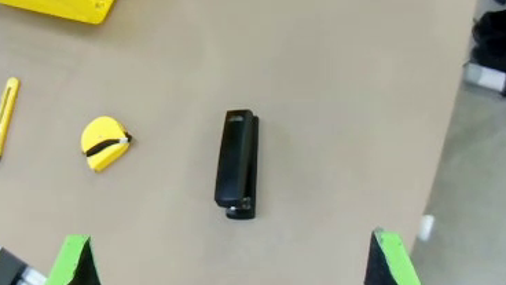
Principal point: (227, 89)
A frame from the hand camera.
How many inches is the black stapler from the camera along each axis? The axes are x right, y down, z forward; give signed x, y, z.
(0.4, 2.9, 20.7)
